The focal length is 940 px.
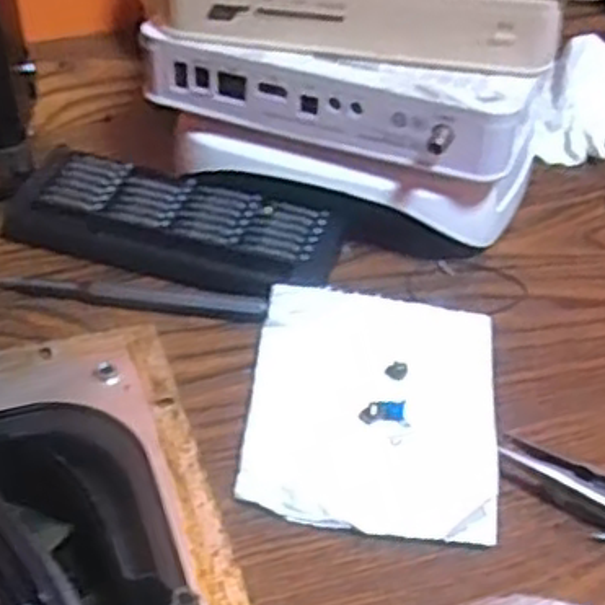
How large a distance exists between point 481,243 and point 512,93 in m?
0.073

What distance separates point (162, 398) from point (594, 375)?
0.191 meters

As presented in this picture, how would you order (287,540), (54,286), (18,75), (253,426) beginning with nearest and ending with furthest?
(287,540)
(253,426)
(54,286)
(18,75)

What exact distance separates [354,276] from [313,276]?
0.082 ft

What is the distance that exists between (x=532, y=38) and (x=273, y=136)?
120mm

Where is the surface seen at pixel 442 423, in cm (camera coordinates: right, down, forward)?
(5.9, 5.1, 39.2)

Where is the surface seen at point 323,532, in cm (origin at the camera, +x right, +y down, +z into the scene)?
(0.8, 8.8, 35.4)

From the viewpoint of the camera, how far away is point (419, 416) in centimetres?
39.5

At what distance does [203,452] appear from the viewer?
375mm

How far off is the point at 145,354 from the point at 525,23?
8.46 inches

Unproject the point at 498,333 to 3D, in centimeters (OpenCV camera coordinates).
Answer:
(8.9, 1.5, 43.4)

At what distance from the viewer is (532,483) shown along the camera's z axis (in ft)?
1.230

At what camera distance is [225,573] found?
335mm

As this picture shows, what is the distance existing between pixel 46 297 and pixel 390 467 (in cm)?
18.0

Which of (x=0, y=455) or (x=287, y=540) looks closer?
(x=0, y=455)

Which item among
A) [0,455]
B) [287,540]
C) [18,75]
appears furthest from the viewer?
[18,75]

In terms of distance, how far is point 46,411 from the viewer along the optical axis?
1.096 ft

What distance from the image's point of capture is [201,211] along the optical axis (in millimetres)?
467

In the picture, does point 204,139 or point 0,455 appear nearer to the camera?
point 0,455

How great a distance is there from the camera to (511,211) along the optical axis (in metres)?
0.485

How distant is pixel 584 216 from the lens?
0.505 metres

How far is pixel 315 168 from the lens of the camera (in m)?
0.458
